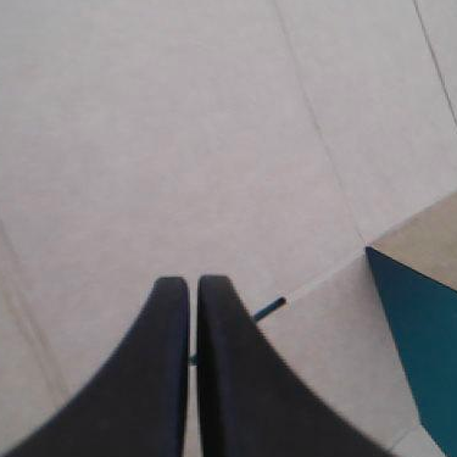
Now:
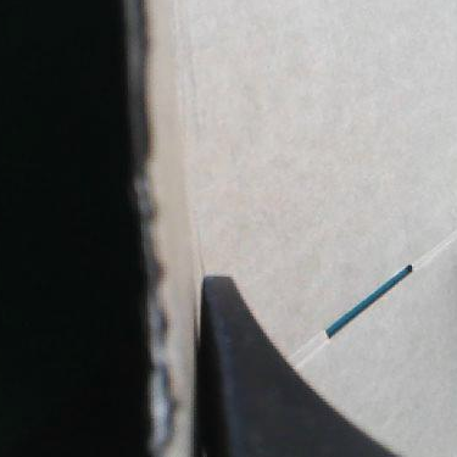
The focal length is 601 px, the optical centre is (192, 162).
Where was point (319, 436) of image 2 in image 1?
on the gripper
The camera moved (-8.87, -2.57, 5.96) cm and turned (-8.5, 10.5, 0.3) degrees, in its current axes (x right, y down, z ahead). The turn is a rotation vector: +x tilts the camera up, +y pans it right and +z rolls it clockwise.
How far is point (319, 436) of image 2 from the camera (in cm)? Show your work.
Same point in image 1: it moves with the camera, so can't triangulate
Depth ~ 6.7 cm
